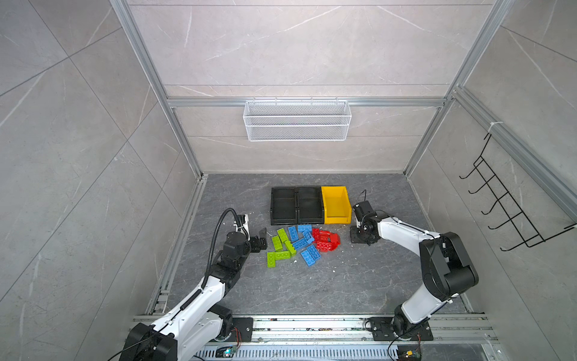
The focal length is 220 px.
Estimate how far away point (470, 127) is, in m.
0.846
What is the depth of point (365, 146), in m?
1.139
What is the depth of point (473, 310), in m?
0.836
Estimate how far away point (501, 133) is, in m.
0.680
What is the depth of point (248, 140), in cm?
95.8
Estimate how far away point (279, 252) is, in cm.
93.5
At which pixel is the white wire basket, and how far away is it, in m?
(333, 123), 0.957 m
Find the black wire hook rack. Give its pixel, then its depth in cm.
(532, 237), 58.9 cm
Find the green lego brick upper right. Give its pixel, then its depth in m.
(282, 235), 0.963 m
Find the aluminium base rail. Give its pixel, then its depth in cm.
(483, 337), 73.7 cm
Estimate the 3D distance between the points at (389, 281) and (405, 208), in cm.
39.6
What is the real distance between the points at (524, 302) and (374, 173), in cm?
76.5
